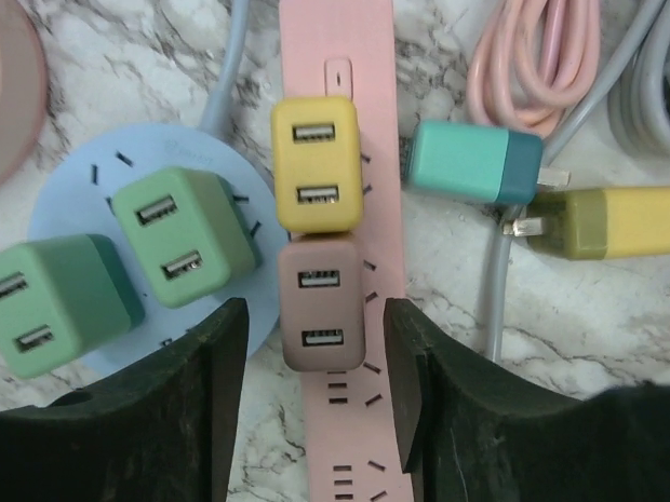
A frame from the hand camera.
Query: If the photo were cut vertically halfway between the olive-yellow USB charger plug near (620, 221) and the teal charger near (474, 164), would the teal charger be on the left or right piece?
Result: left
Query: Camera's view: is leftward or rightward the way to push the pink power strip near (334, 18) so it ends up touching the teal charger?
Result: rightward
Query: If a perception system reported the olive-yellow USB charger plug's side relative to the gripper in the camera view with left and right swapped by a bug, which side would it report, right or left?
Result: left
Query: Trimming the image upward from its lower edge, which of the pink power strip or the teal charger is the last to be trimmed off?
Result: the pink power strip
